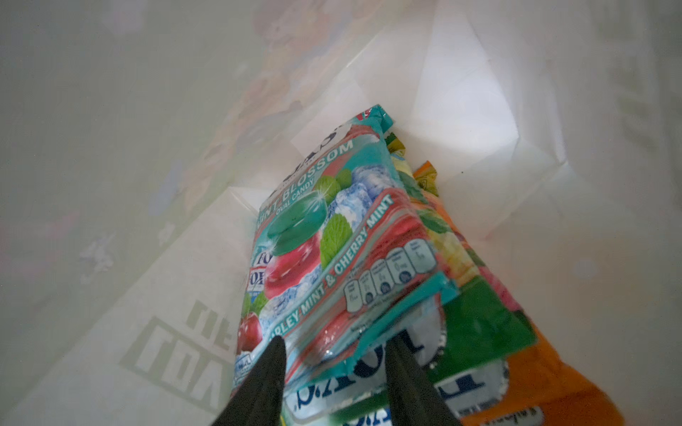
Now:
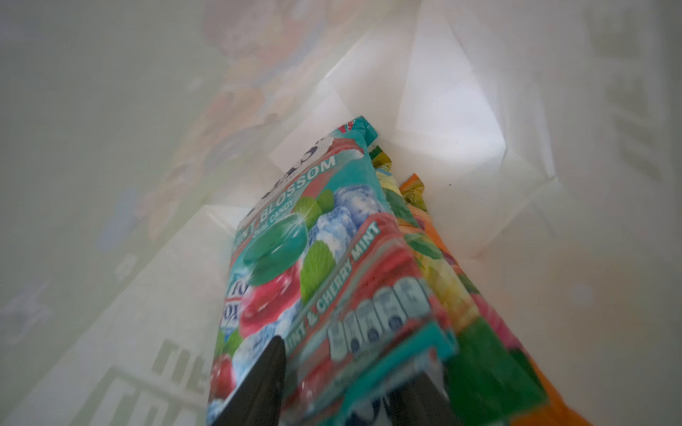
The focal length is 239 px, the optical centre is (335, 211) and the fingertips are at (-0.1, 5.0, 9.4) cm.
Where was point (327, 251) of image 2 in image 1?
[344, 222]
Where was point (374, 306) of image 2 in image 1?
[387, 264]
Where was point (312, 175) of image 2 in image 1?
[331, 157]
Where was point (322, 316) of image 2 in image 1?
[340, 277]
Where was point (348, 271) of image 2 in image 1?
[364, 237]
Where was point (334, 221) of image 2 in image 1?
[352, 196]
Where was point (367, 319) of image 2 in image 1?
[380, 275]
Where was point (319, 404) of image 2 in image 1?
[336, 348]
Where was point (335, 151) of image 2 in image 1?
[353, 135]
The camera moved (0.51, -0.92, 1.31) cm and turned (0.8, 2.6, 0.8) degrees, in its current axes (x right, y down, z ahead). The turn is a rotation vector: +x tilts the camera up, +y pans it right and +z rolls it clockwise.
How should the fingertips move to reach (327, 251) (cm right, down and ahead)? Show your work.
In image 1: (344, 222)
Lens distortion: small
Without the rotation = (344, 222) rotated by (-0.8, -2.6, -0.8) degrees = (333, 225)
Parallax in y = 225 - 251 = -26 px
Pixels from centre = 225 - 211 = 14 px
Depth = (focal length * move down - pixels from centre * move ahead) / parallax = (239 * (-0.92) - 14 * 1.31) / (-26) = (-219.88 - 18.34) / (-26) = -238.22 / (-26) = 9.2 cm
Right of the camera = (x - centre x) * depth / focal length = (327 - 335) * 9.2 / 239 = -0.3 cm
Down from the camera = (y - centre y) * depth / focal length = (251 - 211) * 9.2 / 239 = 1.5 cm
From the fingertips = (right, down, depth) - fingertips = (-0.3, 1.5, 9.2) - (-0.1, 5.0, 9.4) = (-0.2, -3.5, -0.2) cm
Is that point where the fingertips would close? no
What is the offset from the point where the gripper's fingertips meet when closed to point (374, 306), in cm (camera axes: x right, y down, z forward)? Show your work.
In image 1: (387, 264)
Lens distortion: small
Without the rotation = (387, 264) rotated by (-0.8, -2.6, -0.8) degrees = (377, 266)
Parallax in y = 266 - 306 = -40 px
Pixels from centre = 266 - 211 = 55 px
Depth = (focal length * move down - pixels from centre * move ahead) / parallax = (239 * (-0.92) - 55 * 1.31) / (-40) = (-219.88 - 72.05) / (-40) = -291.93 / (-40) = 7.3 cm
Right of the camera: about 1.2 cm
Down from the camera: about 2.7 cm
From the fingertips = (right, down, depth) - fingertips = (1.2, 2.7, 7.3) - (-0.1, 5.0, 9.4) = (1.3, -2.3, -2.1) cm
Is that point where the fingertips would close? no
